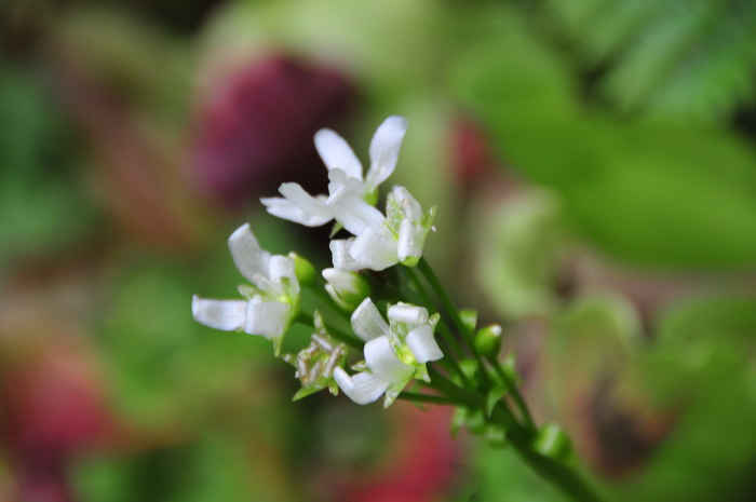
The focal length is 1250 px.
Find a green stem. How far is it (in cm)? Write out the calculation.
Pixel: (450, 310)
Endpoints: (420, 258), (489, 382)
Apparent span = √((489 − 420)² + (382 − 258)²) = 142 px
Physical span ≈ 1.4 cm
Distance from the camera = focal length × physical span / apparent span = 1250 × 1.4 / 142 = 12.3 cm
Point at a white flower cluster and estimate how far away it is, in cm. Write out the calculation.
Pixel: (343, 281)
Endpoints: (328, 387), (387, 119)
Apparent span = √((387 − 328)² + (387 − 119)²) = 274 px
Physical span ≈ 2.7 cm
Distance from the camera = focal length × physical span / apparent span = 1250 × 2.7 / 274 = 12.3 cm
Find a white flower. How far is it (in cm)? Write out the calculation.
Pixel: (341, 177)
Endpoints: (283, 218), (406, 130)
Apparent span = √((406 − 283)² + (218 − 130)²) = 151 px
Physical span ≈ 1.5 cm
Distance from the camera = focal length × physical span / apparent span = 1250 × 1.5 / 151 = 12.4 cm
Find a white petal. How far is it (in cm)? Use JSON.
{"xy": [386, 149], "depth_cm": 12.7}
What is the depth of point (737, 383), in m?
0.181
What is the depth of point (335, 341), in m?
0.122
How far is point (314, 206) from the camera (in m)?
0.124
